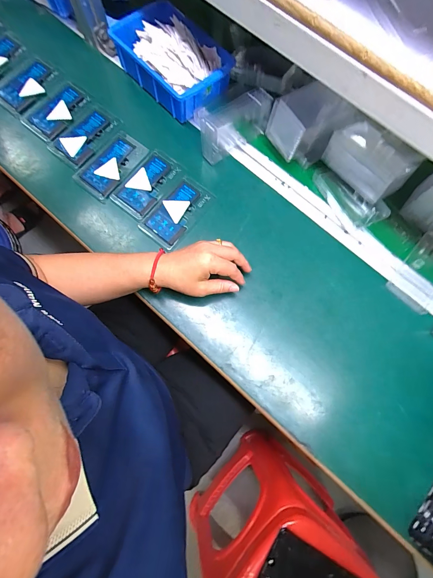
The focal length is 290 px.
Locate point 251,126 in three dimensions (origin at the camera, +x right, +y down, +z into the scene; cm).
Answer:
(6.6, -30.9, 54.9)

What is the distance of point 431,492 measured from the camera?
404 mm

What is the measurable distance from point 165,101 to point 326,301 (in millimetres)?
461

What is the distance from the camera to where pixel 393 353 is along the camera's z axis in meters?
0.457

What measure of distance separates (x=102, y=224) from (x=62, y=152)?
156mm

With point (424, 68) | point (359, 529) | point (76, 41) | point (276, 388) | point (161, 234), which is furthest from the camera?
point (359, 529)

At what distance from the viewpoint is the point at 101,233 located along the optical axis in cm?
50.6

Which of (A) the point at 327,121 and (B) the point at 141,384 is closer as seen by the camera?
(B) the point at 141,384

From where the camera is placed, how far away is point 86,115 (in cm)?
53.8

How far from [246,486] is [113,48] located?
1.285 m

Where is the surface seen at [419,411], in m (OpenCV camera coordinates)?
(0.308, 0.185, 0.438)

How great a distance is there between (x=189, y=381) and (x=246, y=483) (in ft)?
2.283

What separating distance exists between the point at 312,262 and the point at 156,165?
320mm

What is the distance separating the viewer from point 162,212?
1.629 feet

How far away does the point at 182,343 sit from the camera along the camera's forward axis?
687 mm

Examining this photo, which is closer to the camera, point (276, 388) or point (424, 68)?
point (424, 68)

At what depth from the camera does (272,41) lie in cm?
35.6

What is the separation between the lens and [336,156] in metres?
0.497

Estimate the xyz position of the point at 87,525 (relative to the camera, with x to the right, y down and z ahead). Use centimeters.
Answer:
(-7.2, 13.3, 16.2)

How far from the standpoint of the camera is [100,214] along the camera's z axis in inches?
19.97

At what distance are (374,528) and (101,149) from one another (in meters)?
1.364

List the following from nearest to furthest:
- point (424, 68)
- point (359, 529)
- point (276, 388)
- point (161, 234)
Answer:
point (424, 68) → point (276, 388) → point (161, 234) → point (359, 529)
